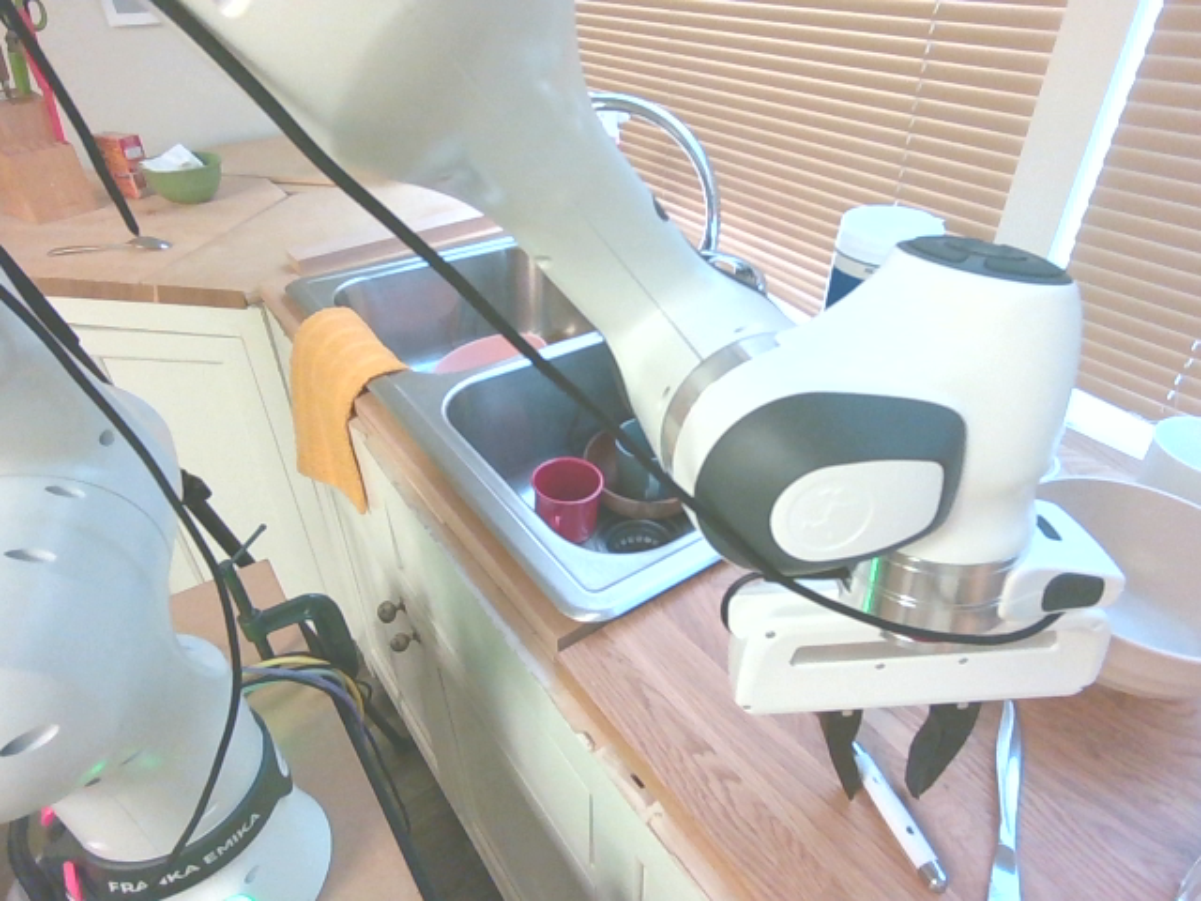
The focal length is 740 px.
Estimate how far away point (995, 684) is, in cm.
40.2
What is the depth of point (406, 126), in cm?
20.8
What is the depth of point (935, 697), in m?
0.407
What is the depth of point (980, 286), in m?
0.276
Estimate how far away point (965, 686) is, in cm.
40.2
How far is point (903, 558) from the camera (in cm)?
34.0
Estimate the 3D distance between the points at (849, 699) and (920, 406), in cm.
20.0
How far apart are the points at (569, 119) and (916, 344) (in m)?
0.158
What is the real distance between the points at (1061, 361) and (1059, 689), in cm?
21.4
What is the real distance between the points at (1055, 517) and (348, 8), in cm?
39.3
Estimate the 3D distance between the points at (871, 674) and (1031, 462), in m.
0.152
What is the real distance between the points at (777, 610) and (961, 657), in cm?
10.5
